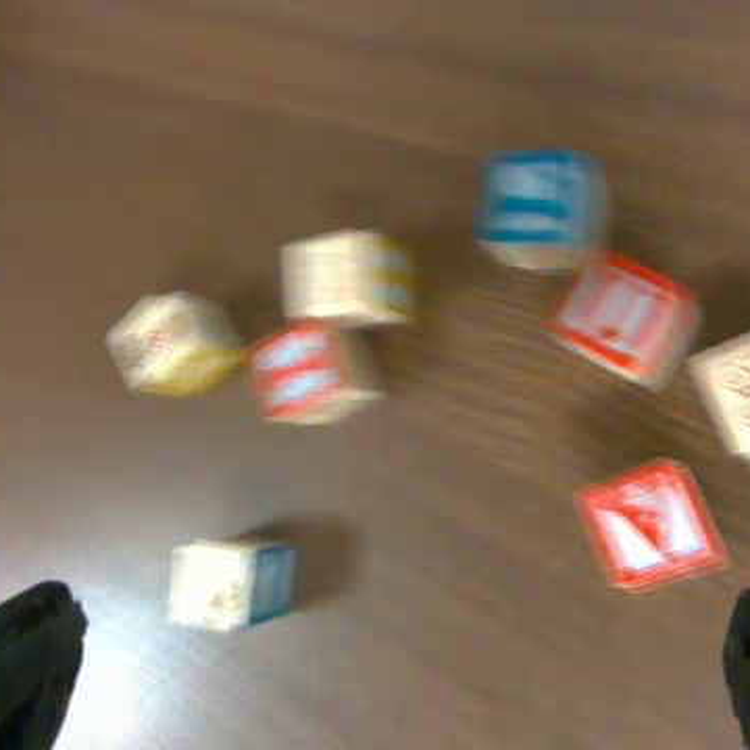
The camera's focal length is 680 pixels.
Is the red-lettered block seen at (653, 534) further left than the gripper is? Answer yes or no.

no

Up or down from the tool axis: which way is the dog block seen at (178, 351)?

In the gripper's own frame, pointing straight at the dog block seen at (178, 351) requires the gripper to move down.

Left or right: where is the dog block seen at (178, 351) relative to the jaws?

Hmm, left.

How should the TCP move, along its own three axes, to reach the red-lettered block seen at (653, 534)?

Go 7.2 cm to the right, 5.1 cm down and 8.5 cm forward.

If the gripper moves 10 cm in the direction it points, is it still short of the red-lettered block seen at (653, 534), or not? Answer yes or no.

no

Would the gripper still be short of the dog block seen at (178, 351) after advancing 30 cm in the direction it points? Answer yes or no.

no

